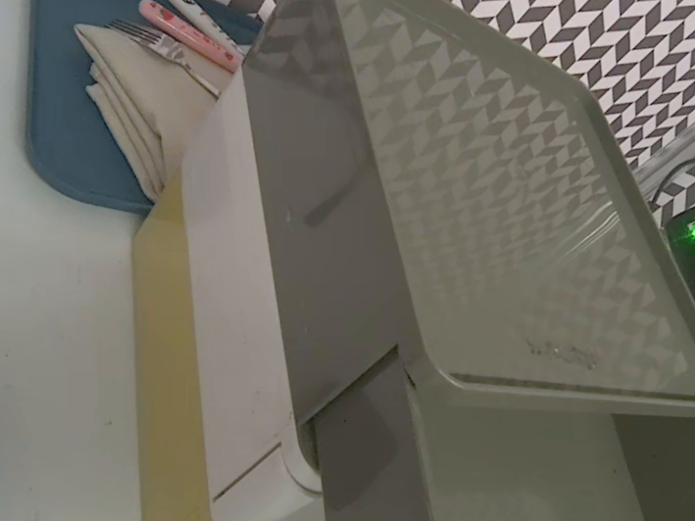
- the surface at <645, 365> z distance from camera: 279 mm
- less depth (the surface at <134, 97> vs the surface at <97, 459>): the surface at <97, 459>
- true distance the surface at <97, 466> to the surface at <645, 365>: 263 mm
